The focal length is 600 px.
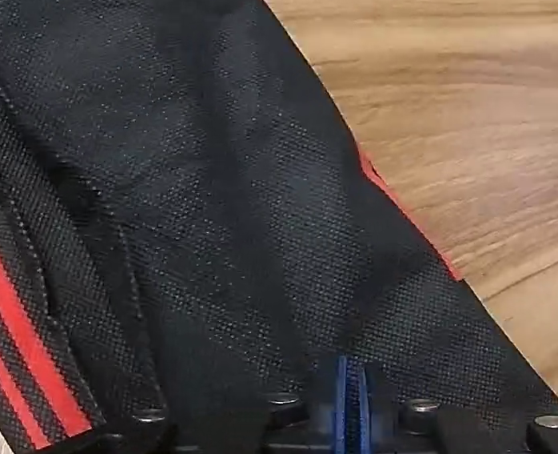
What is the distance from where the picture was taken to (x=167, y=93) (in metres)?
0.18

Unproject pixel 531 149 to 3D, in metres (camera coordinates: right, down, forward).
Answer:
(0.113, -0.036, 0.255)

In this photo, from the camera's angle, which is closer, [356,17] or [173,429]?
[173,429]

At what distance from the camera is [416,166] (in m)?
0.23

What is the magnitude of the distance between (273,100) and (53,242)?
0.08m

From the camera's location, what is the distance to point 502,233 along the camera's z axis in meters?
0.22

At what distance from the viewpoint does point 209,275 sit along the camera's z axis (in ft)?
0.53

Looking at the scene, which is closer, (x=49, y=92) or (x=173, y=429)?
(x=173, y=429)

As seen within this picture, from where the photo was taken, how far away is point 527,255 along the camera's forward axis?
0.22 meters

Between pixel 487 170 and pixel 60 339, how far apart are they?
0.580ft

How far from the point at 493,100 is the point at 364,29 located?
68mm

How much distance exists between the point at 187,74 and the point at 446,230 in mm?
106

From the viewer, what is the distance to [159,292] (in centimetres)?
15.7

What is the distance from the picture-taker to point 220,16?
0.656 feet

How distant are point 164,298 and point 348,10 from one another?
0.562 feet

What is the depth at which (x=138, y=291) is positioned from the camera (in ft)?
0.51

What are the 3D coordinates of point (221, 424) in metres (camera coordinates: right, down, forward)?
(-0.010, 0.034, 0.101)

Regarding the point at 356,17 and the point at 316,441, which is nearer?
the point at 316,441

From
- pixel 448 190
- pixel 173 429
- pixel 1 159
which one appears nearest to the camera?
pixel 173 429

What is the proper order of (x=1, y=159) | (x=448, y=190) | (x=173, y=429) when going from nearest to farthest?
(x=173, y=429), (x=1, y=159), (x=448, y=190)

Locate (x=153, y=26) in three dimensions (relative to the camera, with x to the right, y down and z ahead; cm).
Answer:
(-4.3, -6.6, 19.1)

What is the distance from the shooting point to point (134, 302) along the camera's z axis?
15.5cm

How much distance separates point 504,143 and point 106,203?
17.3 centimetres
